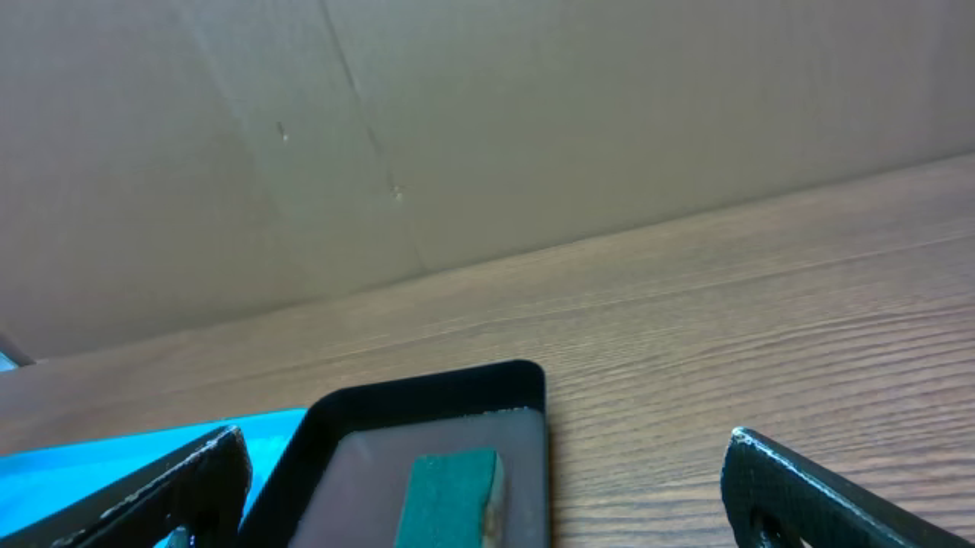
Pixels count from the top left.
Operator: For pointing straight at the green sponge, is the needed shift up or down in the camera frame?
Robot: Down
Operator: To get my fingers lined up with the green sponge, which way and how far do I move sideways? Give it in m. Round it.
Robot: Left by 0.02 m
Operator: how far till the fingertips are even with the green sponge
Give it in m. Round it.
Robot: 0.14 m
